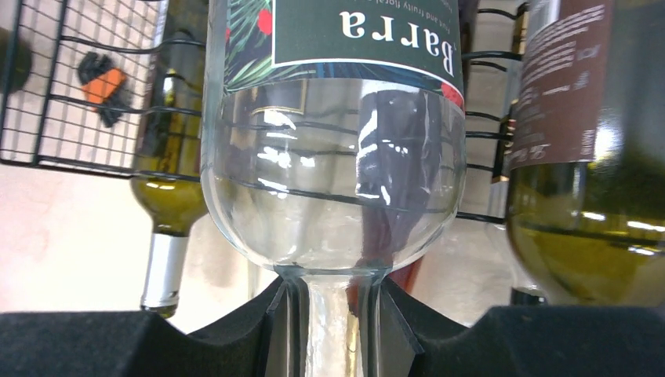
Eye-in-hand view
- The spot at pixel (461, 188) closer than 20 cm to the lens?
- yes
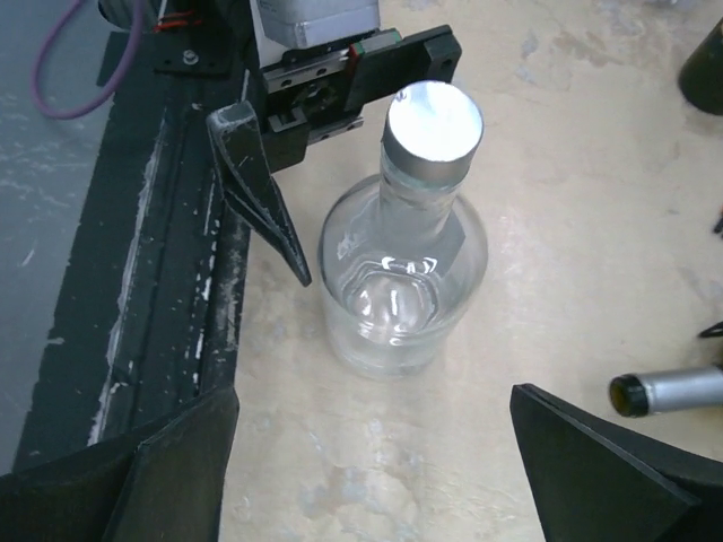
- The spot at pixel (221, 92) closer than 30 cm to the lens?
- no
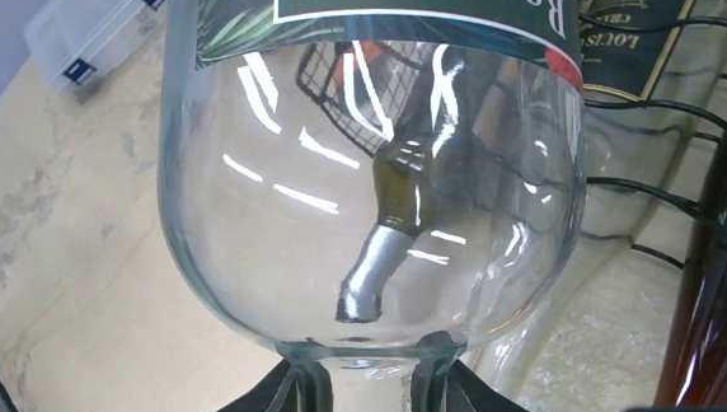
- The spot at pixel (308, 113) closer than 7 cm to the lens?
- no
